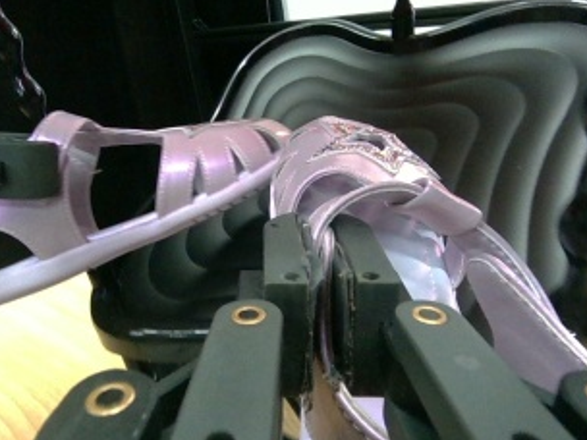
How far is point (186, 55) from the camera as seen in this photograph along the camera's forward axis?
1330 mm

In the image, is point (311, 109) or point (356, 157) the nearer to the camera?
point (356, 157)

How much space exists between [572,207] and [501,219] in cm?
11.9

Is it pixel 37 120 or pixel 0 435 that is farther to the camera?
pixel 0 435

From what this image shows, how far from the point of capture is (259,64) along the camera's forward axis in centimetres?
36.3

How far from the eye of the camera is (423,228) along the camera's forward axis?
13.2cm

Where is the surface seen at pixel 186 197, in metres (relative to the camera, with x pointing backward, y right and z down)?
(-0.191, -0.049, -0.010)

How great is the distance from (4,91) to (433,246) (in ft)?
3.85

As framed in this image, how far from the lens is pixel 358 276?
7.8 cm

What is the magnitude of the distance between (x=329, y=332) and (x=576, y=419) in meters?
0.04

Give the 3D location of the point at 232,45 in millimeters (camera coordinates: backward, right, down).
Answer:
(-1277, -187, -534)

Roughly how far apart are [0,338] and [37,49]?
913 millimetres

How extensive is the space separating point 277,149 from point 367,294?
141mm

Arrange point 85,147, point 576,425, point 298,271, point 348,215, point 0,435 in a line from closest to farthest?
point 576,425 → point 298,271 → point 348,215 → point 85,147 → point 0,435

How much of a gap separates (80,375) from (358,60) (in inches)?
13.42

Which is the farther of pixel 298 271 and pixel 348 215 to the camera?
pixel 348 215

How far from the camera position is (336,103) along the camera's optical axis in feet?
1.00

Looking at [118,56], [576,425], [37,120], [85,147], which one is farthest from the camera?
[118,56]

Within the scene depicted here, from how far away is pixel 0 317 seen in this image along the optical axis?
0.43 meters

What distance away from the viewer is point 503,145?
0.23 metres

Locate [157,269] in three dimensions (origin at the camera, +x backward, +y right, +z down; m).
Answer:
(-0.273, -0.090, 0.033)

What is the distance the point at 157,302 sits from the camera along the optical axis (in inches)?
9.84

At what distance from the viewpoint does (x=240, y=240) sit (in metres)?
0.26
